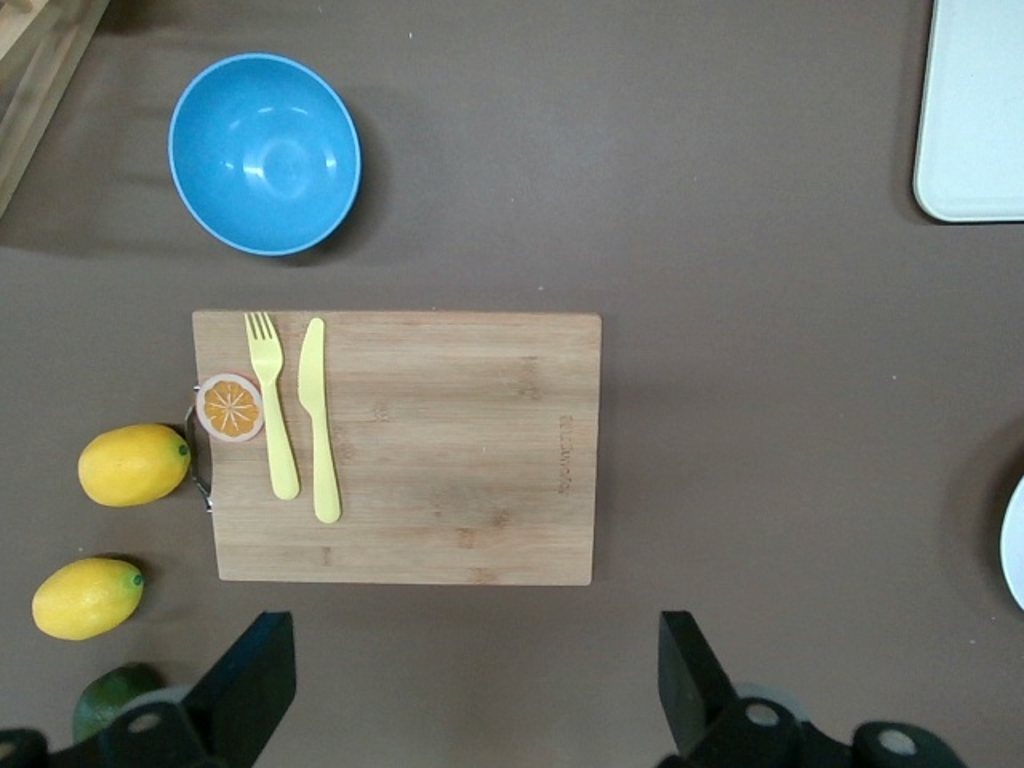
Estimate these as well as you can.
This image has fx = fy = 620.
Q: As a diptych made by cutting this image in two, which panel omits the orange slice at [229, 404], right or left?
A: right
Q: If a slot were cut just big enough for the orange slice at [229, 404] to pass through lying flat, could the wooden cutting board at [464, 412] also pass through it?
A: no
